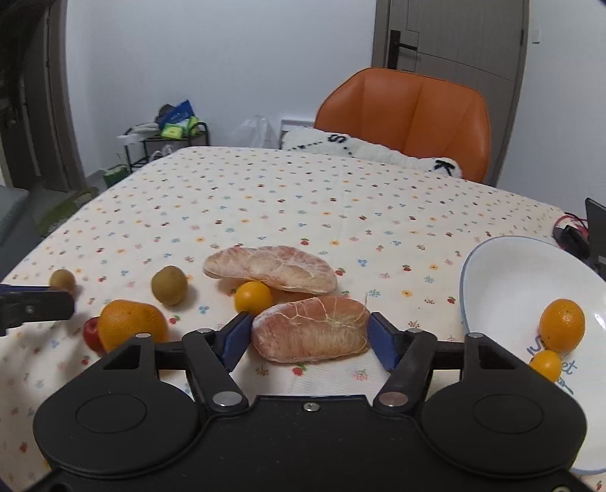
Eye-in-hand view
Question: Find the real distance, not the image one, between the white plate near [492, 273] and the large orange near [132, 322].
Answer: 23.9 cm

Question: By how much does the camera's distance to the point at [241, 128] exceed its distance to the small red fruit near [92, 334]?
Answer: 128.3 cm

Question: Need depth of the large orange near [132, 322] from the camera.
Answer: 12.4 cm

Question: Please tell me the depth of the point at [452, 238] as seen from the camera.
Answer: 25.9 cm

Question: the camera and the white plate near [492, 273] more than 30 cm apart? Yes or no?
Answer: No

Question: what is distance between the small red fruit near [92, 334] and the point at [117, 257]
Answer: 10.5 cm

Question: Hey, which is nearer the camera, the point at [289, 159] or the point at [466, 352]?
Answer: The point at [466, 352]

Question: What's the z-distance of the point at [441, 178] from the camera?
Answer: 39.6 cm

